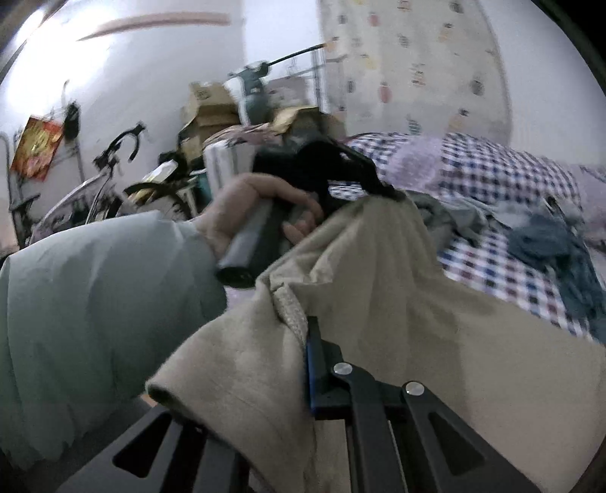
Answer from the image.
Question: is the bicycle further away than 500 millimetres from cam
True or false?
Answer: true

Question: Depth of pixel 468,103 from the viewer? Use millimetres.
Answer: 767 millimetres

